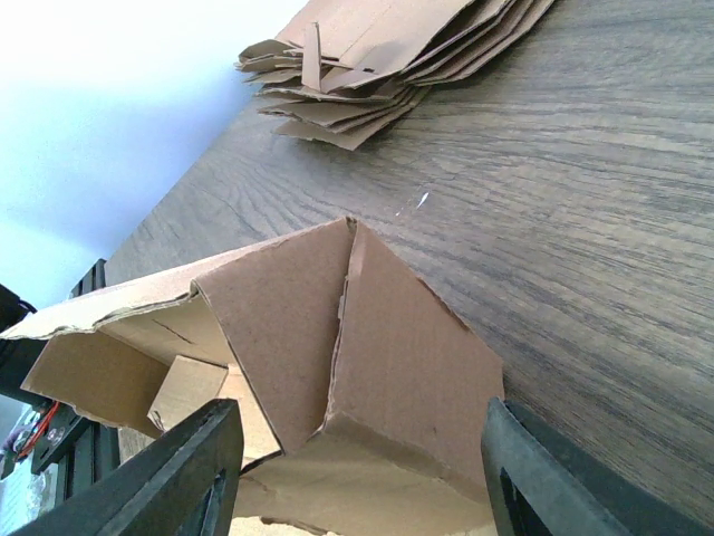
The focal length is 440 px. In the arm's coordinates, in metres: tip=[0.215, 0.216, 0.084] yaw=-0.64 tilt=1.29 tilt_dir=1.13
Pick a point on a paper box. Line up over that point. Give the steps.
Paper box: at (368, 384)
Going straight down, the gripper lands at: (362, 425)
Error right in the image ≈ 0.006 m
Error up in the image ≈ 0.006 m
Image right, in the arm's axes = (cos(yaw), sin(yaw)) = (cos(-0.64), sin(-0.64)) = (0.802, -0.597)
Image up, in the arm's axes = (-sin(yaw), cos(yaw)) = (0.597, 0.802)
Move = error right × image right + error up × image up = 0.006 × (0.802, -0.597) + 0.006 × (0.597, 0.802) = (0.008, 0.001) m
Goal = tip + move = (0.215, 0.216) + (0.008, 0.001) = (0.223, 0.217) m
Length of the move = √(0.008² + 0.001²) = 0.008 m
Already lined up (within 0.02 m)? 0.008 < 0.02, so yes
